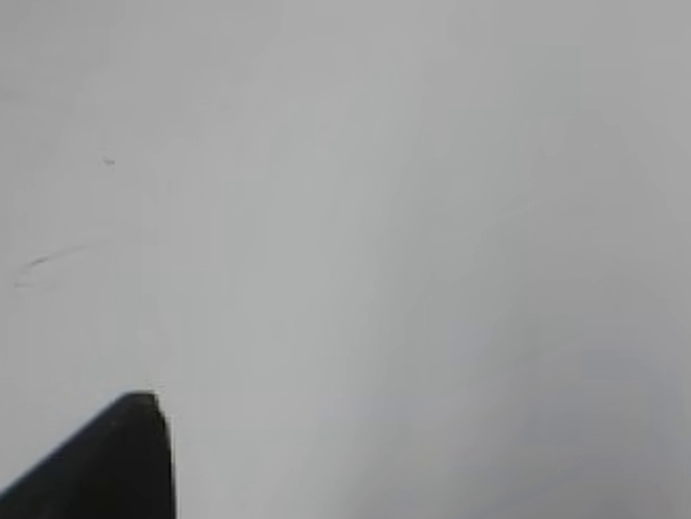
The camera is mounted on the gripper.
Q: How far does the spot at (x=660, y=326) lie from the point of view of this shot?
A: 35.3cm
Q: Camera-to-spot at (x=531, y=90) range?
A: 40.6cm
Q: Given 20cm, is the spot at (x=470, y=28) nearer the camera than that? True or false?
A: false
Q: Checking: how far is the spot at (x=504, y=407) from the spot at (x=660, y=326)?
A: 6.5cm
Q: Need depth of the spot at (x=113, y=13) from the camera.
A: 43.2cm
Q: The spot at (x=92, y=178) closer than 90cm to the lens? True or false?
A: true
Q: Checking: how far is the spot at (x=295, y=390) from my camera right now?
A: 34.6cm
